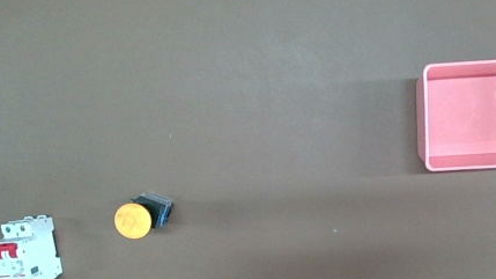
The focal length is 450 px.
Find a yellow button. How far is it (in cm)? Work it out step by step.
Position in the image: (133, 220)
Opposite edges: (115, 220), (150, 220)
Apparent size = 150 − 115 = 35 px
True size ≈ 3.9 cm
Depth = focal length × true size / apparent size = 450 × 3.9 / 35 = 50.1 cm
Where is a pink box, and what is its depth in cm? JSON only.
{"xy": [489, 114], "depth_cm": 52.5}
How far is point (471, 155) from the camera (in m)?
0.53
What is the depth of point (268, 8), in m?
0.51
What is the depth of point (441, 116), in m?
0.53
